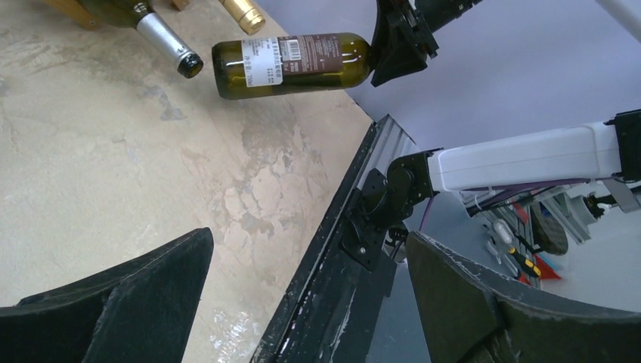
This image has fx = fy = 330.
The brown label is where the black cap at column 190, row 67 has to end up. Which way does it move, left or right?
Answer: Right
Which side of the gripper jaws is the wine bottle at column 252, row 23 on in the image, right or left?
Answer: Left
